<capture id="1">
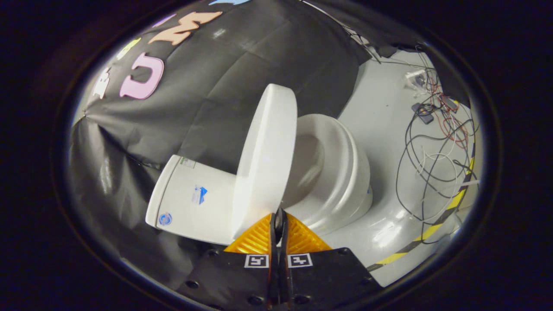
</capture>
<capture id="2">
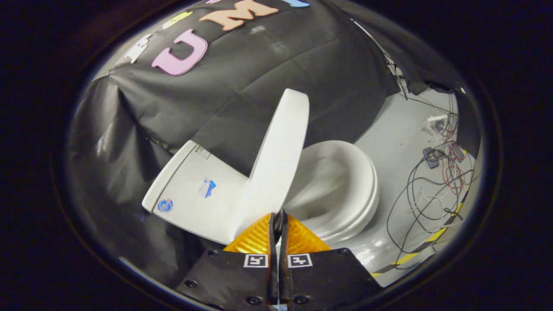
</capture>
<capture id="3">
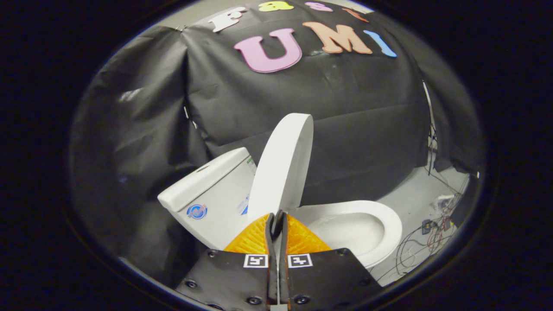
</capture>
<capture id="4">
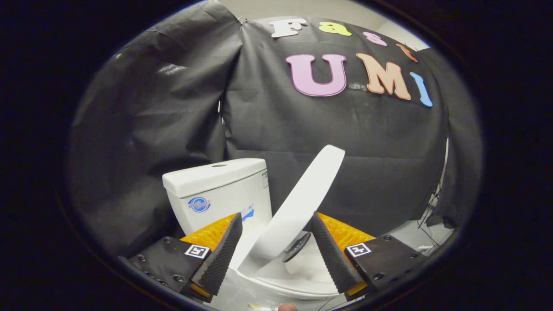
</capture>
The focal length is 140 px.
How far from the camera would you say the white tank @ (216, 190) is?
288 mm.

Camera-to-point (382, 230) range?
Its depth is about 642 mm.

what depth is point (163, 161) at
Point (163, 161) sits about 347 mm away.

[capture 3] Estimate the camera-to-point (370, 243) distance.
It's about 278 mm away.

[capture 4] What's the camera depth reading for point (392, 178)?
Depth: 566 mm.

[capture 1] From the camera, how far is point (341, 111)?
The camera is 743 mm from point (341, 111).

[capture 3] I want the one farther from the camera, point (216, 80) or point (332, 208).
Point (216, 80) is more distant.

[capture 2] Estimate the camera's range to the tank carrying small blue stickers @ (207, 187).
Somewhere near 405 mm.

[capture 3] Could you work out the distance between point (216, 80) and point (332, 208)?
That's roughly 816 mm.

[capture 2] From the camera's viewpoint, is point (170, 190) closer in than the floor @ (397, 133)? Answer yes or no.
Yes.

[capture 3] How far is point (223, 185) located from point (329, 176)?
My estimate is 527 mm.

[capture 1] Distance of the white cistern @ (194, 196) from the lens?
About 381 mm.

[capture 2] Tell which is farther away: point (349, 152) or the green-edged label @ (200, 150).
The green-edged label @ (200, 150), by depth.

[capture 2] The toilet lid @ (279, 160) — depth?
132 mm or so.

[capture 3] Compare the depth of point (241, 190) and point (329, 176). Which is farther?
I think point (329, 176).

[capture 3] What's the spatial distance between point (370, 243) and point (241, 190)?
Looks like 428 mm.

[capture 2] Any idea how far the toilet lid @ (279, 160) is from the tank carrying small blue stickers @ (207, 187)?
It's about 371 mm.

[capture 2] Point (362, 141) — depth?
It's roughly 754 mm from the lens.

